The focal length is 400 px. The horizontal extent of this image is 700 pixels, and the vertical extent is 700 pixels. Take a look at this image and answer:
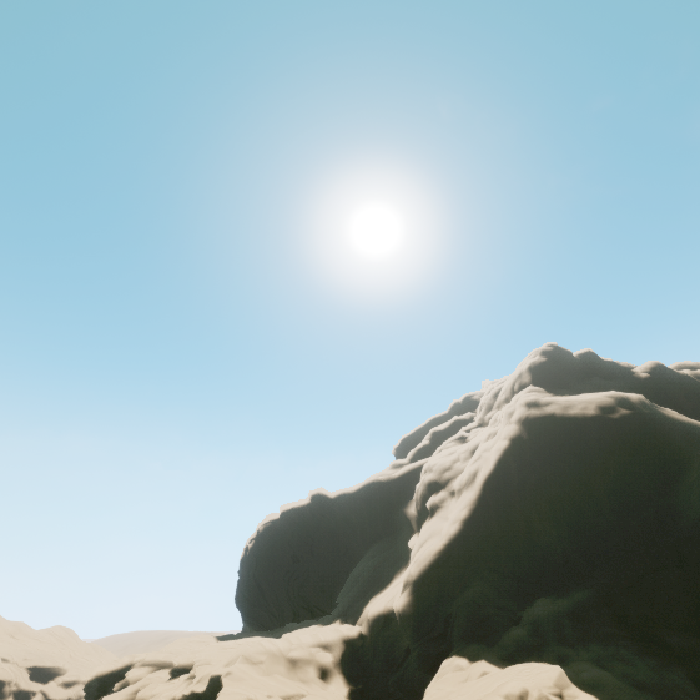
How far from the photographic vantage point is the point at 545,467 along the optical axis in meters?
27.4

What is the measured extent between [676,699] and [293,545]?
114 feet

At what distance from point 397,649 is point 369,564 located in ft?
32.5

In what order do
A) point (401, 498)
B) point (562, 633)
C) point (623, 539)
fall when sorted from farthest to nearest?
point (401, 498), point (623, 539), point (562, 633)

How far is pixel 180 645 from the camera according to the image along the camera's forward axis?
33720mm

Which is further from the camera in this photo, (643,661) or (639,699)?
(643,661)

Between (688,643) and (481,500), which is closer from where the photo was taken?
(688,643)

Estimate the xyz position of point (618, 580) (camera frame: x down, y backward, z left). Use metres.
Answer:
(12.70, -22.00, -14.72)

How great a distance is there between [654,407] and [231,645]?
33.7 meters

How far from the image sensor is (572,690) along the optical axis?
15.1m

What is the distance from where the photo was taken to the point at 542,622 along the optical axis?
20.3 m

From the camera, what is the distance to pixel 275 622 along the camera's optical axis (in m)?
43.7

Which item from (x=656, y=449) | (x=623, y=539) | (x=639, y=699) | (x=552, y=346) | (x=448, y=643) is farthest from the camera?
(x=552, y=346)

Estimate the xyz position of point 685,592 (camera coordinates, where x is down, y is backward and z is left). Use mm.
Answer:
(12766, -21036, -17647)

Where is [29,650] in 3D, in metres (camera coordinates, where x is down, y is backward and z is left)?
(50.96, -70.40, 54.12)

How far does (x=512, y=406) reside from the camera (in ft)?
114

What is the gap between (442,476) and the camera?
34880 mm

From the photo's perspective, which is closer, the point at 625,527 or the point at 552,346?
the point at 625,527

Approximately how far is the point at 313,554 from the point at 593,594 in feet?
93.7

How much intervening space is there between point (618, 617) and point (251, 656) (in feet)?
62.5

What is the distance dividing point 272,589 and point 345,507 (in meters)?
11.3

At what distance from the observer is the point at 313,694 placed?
833 inches

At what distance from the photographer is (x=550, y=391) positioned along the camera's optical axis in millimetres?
36608
